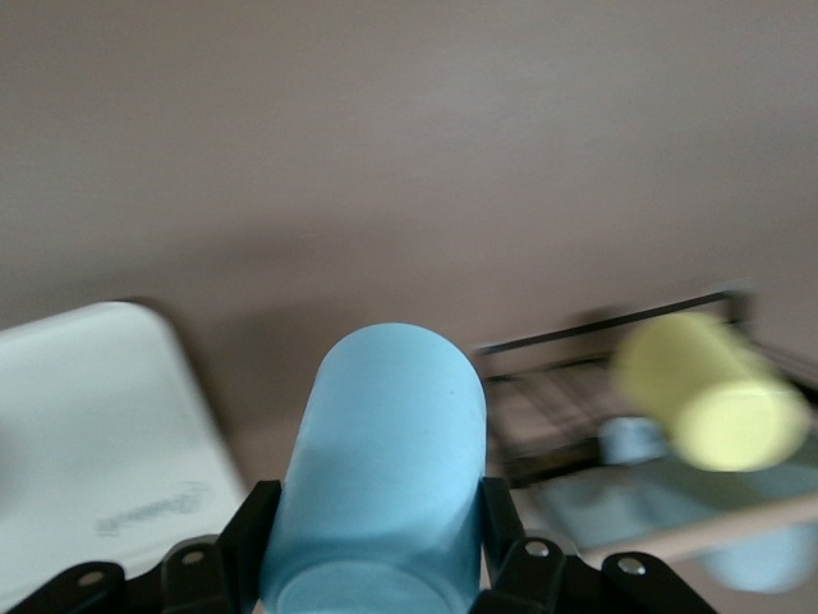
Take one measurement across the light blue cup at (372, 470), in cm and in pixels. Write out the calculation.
Actual size ≈ 5.3 cm
Opposite edges: (290, 466), (481, 476)
Size in the image = √((481 - 290)² + (476 - 466)²) = 191 px
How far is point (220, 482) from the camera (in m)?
0.404
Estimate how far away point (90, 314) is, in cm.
35.6
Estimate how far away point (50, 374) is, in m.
0.363
